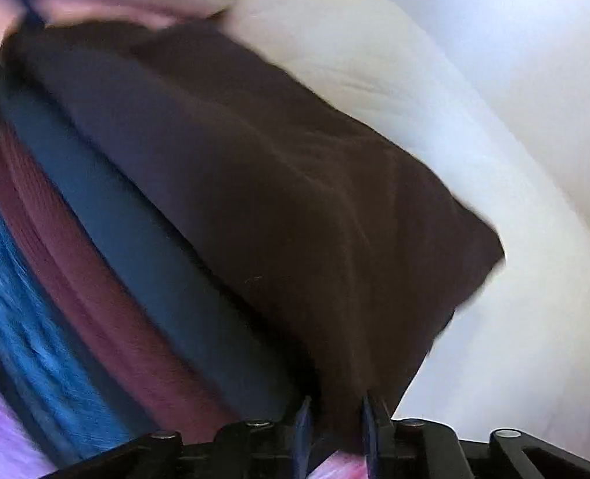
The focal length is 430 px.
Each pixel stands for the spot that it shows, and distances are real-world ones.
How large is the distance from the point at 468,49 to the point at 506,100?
0.123 metres

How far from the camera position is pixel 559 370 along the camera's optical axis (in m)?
0.322

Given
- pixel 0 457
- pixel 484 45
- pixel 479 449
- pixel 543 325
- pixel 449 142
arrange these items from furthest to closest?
pixel 484 45 → pixel 449 142 → pixel 543 325 → pixel 0 457 → pixel 479 449

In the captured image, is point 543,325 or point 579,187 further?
point 579,187

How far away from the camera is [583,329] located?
0.325m

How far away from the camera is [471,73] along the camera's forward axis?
614mm

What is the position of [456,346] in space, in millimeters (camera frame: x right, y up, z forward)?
(144, -93, 360)

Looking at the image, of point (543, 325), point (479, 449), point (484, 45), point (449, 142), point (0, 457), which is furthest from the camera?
point (484, 45)

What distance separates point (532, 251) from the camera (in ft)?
1.200

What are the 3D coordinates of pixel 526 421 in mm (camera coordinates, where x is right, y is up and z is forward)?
(208, -158, 324)

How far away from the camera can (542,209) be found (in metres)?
0.387

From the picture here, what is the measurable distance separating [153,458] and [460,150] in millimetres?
449

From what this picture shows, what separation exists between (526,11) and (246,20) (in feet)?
1.658

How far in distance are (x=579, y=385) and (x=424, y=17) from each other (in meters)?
0.659

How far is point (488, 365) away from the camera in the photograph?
1.134 feet

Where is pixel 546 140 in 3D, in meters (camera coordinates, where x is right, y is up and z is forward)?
(0.334, 0.148, 0.512)

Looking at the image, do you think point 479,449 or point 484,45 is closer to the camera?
point 479,449

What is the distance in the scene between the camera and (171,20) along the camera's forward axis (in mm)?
772

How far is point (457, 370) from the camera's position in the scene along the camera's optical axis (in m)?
0.356

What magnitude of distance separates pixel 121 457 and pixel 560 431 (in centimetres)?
38.9

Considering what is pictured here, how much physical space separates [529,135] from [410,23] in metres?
0.263

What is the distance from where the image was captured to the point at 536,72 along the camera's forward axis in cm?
52.6

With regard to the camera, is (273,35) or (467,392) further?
(273,35)
